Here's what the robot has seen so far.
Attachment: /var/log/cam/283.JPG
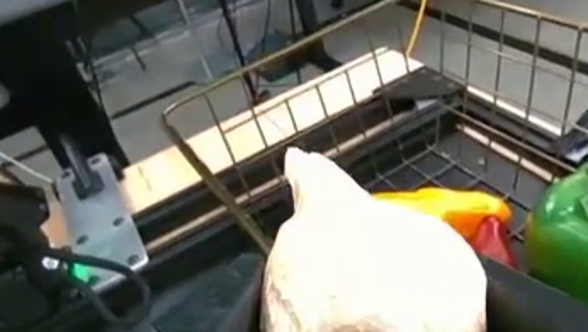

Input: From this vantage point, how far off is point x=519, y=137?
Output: about 0.41 meters
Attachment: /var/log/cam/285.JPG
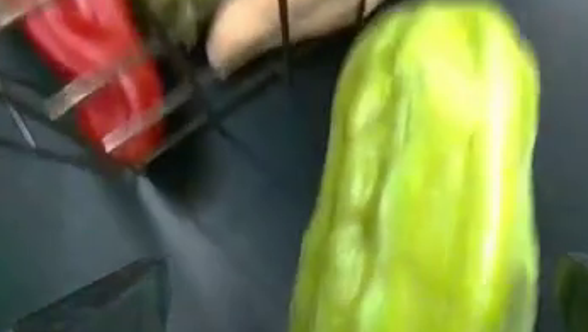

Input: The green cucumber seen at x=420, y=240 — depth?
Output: about 0.10 meters
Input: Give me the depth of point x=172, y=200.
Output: about 0.16 meters
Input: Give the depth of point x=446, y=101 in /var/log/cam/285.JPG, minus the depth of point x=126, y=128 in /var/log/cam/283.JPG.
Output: -2.39 meters
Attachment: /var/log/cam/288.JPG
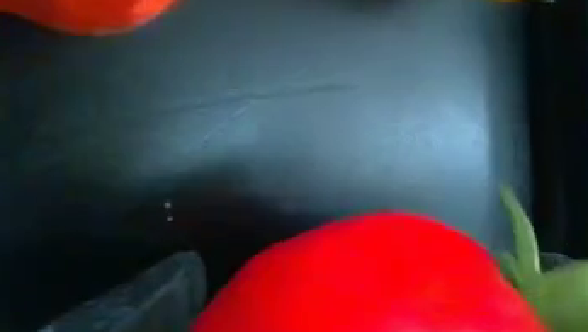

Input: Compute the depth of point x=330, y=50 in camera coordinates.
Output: about 0.11 meters
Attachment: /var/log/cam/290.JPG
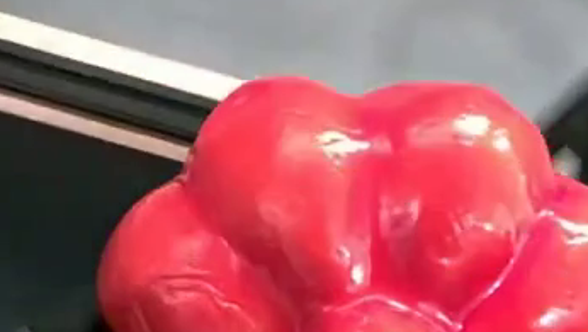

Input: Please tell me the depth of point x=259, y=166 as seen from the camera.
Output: about 0.08 meters
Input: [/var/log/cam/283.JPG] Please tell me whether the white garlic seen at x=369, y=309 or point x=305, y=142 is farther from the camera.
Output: point x=305, y=142
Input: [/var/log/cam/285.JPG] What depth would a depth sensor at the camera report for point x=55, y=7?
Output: about 0.16 meters
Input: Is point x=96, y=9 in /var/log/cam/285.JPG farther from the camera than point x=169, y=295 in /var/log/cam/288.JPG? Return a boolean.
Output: true
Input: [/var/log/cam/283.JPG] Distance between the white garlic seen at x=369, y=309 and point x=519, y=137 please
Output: about 0.37 meters
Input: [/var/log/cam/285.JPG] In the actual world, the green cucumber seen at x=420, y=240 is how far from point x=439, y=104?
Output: about 0.03 meters
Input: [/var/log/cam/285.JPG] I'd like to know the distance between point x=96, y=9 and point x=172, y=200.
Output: about 0.06 meters
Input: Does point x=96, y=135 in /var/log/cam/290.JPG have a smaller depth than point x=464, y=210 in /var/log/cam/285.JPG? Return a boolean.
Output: false
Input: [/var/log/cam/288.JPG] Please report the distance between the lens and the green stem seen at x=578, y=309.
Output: about 0.08 meters
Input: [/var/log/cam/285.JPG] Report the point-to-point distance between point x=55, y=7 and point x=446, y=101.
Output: about 0.12 meters
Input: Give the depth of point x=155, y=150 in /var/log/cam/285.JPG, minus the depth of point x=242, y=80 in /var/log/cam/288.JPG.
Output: 0.06 meters
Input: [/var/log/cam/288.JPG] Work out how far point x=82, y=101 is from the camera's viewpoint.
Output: about 0.10 meters
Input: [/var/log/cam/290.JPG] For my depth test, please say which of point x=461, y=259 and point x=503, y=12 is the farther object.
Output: point x=503, y=12
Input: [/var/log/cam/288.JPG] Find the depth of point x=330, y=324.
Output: about 0.07 meters
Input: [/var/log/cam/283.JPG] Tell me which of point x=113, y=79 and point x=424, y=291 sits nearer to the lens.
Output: point x=424, y=291
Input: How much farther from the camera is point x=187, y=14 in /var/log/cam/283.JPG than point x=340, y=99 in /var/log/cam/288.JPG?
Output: 3.26 meters
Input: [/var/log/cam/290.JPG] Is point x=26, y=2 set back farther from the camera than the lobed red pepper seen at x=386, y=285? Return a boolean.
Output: true
